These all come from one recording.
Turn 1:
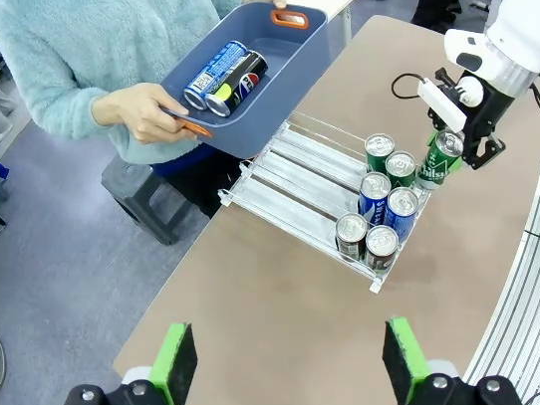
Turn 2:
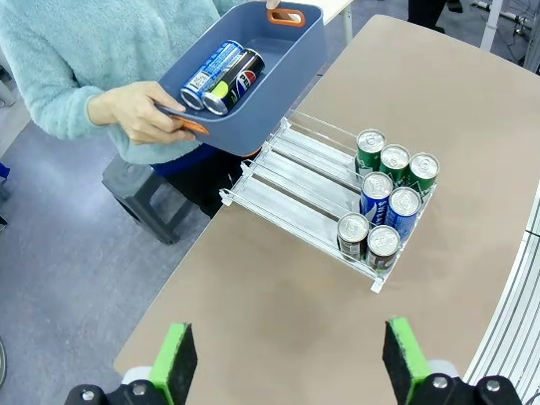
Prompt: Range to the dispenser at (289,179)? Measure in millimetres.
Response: 763

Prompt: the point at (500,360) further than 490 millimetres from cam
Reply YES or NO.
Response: YES.

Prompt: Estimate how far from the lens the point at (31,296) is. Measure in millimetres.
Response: 1841

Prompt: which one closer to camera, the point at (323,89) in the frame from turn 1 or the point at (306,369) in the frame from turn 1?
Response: point at (306,369) in the frame from turn 1

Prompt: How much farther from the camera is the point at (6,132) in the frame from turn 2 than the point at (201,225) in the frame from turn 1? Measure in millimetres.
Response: 931

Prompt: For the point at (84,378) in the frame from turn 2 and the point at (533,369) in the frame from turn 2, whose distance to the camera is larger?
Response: point at (84,378) in the frame from turn 2

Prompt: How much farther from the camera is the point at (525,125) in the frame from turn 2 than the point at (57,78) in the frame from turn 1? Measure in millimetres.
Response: 158

